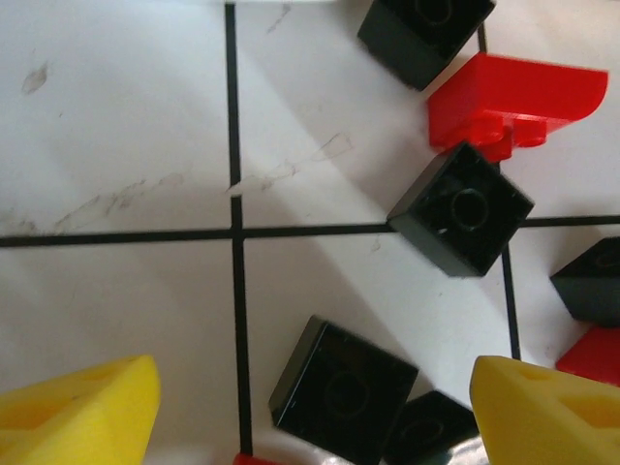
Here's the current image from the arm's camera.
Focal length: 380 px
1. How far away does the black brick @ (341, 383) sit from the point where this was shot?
10.7cm.
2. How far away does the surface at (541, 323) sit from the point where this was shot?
14.4cm.
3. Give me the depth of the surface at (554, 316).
14.6cm.
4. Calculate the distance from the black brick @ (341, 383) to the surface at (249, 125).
8.8cm.
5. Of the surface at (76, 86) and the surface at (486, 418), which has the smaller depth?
The surface at (486, 418).
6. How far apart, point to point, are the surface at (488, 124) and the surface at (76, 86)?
13.3cm.
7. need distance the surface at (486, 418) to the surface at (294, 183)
8.8cm.
